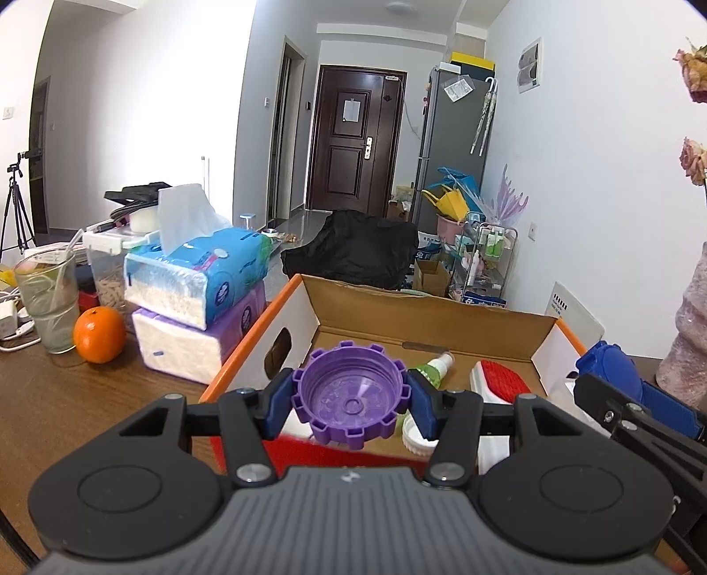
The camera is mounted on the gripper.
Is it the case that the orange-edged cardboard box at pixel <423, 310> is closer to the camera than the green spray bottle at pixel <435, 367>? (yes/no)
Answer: No.
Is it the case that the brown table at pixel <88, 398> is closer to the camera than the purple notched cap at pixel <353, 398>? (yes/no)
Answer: No.
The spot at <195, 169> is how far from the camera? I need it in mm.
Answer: About 2304 millimetres.
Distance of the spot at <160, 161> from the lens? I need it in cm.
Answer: About 229.4 centimetres.
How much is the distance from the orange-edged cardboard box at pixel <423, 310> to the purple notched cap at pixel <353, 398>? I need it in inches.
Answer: About 9.4 inches.
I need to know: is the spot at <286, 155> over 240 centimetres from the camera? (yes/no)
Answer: Yes.
